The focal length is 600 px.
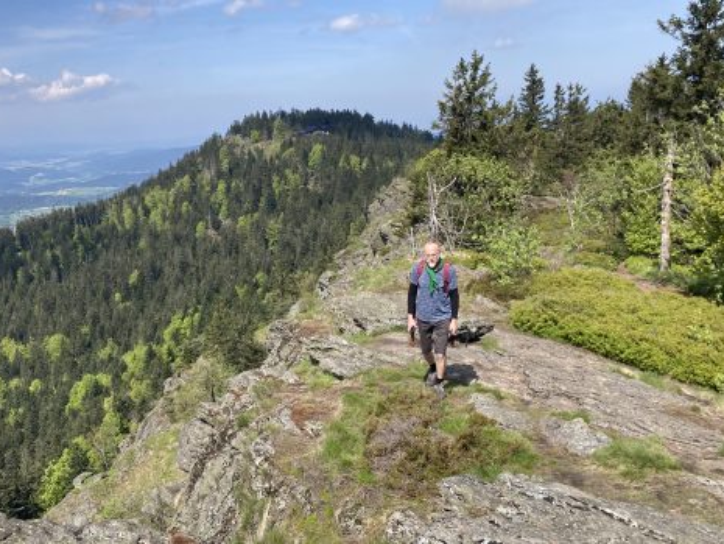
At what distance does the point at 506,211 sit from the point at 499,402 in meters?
30.2

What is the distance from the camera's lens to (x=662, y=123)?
1822 inches

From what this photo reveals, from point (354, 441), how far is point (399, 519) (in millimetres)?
3064

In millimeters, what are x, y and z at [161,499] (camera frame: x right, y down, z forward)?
(-7680, 8690, 22619)

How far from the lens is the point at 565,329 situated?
67.6ft

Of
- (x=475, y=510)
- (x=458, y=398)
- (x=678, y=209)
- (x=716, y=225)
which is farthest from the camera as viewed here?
(x=678, y=209)

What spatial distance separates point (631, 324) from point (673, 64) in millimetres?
37685

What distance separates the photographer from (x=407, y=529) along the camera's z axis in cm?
943

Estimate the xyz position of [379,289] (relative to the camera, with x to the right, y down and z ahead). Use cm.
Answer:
(78, 79, 2759)

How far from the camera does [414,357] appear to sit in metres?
17.5

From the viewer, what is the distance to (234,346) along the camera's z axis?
246ft

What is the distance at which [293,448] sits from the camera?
1301 cm

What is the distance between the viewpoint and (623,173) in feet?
150

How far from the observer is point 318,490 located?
37.4 feet

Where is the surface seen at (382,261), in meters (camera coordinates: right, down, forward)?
(1.72, -0.93, 51.46)

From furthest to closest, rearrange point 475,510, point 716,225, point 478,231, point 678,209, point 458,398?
point 478,231, point 678,209, point 716,225, point 458,398, point 475,510

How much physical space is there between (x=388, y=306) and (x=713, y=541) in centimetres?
1504

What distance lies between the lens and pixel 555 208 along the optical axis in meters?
60.3

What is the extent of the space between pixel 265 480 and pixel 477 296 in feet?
48.1

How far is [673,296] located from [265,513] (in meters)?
19.1

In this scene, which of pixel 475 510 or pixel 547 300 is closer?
pixel 475 510

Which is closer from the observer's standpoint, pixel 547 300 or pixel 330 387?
pixel 330 387

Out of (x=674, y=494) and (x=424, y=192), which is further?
(x=424, y=192)
